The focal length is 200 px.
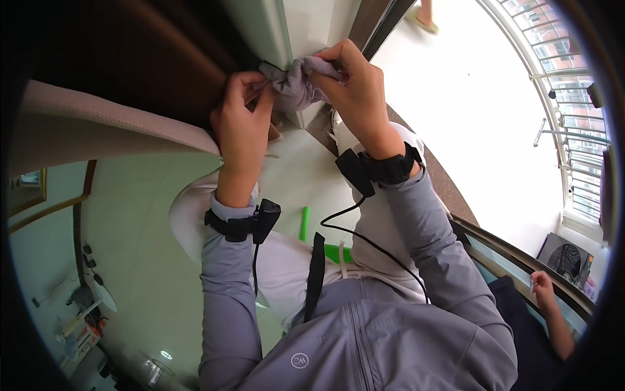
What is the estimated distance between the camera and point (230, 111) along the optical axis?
17.2 centimetres

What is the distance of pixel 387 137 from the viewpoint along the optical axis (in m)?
0.20

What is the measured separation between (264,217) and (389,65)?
0.80 metres

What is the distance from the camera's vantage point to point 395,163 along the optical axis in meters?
0.21

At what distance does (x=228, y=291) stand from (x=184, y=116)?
23.8 centimetres

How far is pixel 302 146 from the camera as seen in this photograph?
27.56 inches

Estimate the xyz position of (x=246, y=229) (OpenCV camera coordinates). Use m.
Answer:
(-0.089, 0.046, 0.261)

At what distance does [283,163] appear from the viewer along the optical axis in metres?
0.71

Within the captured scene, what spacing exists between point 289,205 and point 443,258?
23.24 inches

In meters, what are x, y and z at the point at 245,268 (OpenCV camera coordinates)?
(-0.101, 0.110, 0.279)

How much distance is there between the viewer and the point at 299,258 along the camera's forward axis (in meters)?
0.39

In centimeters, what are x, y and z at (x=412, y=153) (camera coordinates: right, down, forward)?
(11.9, -5.1, 21.2)

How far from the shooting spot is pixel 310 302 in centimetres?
34.8

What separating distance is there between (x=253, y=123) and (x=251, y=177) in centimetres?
6.6

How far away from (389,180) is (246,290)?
0.875 ft

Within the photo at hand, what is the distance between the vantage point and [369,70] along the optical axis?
6.18 inches

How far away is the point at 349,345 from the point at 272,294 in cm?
20.0

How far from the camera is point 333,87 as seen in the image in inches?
7.10
